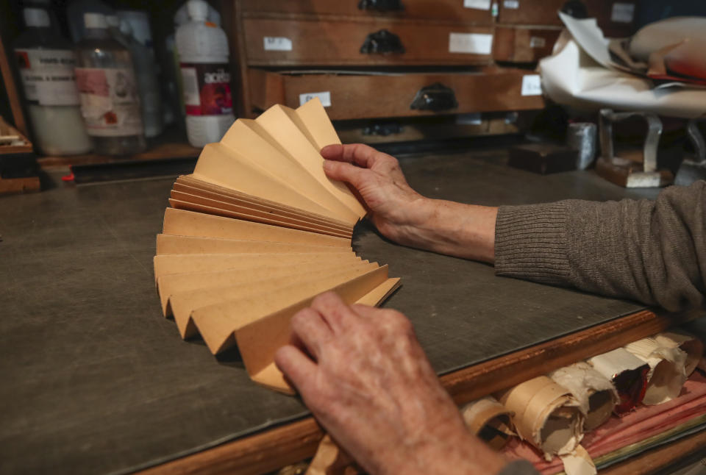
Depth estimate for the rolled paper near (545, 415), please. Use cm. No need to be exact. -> The rolled paper near (545, 415) sits about 50 cm away.
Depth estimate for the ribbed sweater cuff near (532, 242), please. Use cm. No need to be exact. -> The ribbed sweater cuff near (532, 242) sits about 61 cm away.
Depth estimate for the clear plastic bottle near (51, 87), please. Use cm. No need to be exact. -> The clear plastic bottle near (51, 87) sits about 89 cm away.
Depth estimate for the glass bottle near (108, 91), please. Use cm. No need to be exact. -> The glass bottle near (108, 91) sits about 87 cm away.
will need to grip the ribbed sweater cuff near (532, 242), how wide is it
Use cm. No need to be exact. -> Maybe 9 cm.
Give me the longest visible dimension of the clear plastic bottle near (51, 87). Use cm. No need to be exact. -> About 25 cm.
